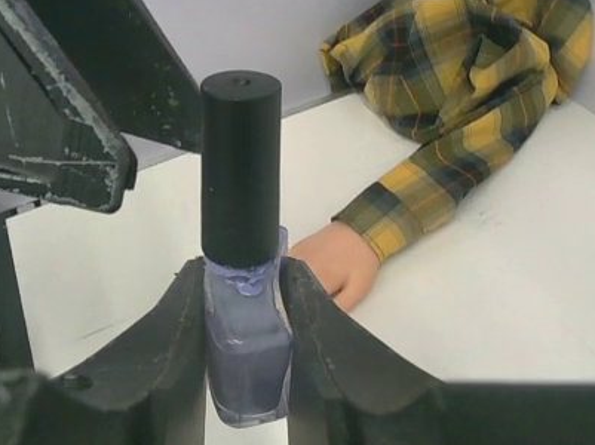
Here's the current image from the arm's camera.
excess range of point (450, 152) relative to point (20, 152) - 0.537 m.
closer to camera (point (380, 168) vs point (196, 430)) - Point (196, 430).
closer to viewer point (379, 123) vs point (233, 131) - Point (233, 131).
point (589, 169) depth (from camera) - 0.668 m.
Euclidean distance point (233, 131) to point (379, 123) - 0.668 m.
